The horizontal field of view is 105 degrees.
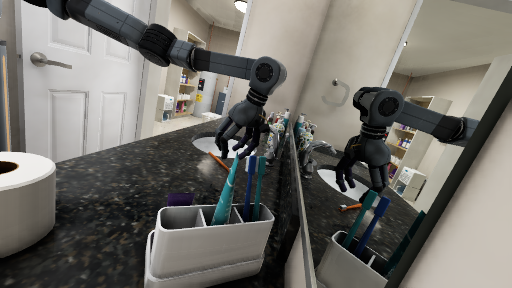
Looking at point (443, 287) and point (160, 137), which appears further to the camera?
point (160, 137)

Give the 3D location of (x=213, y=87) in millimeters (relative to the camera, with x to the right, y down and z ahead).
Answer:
(-1144, -1521, 5301)

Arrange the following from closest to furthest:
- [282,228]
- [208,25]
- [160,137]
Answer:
1. [282,228]
2. [160,137]
3. [208,25]

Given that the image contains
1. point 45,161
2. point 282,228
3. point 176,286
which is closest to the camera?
point 176,286

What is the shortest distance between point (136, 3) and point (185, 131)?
1.260 metres

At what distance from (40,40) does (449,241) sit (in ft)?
5.291

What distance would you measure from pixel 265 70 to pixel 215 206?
356 mm

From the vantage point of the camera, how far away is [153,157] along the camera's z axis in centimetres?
61.0

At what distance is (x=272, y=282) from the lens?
12.34 inches

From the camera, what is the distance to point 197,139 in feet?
3.297

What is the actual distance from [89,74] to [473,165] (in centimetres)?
177.2

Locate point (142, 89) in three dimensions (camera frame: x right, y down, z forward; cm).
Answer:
(-107.1, -51.4, 185.9)

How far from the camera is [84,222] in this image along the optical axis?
0.325m

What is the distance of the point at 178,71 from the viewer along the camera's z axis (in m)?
4.133

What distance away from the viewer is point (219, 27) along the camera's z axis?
5.304m

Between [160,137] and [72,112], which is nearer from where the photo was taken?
[160,137]

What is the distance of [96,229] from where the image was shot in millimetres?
318

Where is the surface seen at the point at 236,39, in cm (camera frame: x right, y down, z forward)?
(-52.5, -281.4, 530.2)

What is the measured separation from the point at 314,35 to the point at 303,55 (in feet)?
0.513

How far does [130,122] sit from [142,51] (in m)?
1.379

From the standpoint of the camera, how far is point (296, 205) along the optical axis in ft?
1.198

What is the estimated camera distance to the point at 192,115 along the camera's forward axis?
534.6 centimetres

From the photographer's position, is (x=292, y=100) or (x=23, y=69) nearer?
(x=23, y=69)
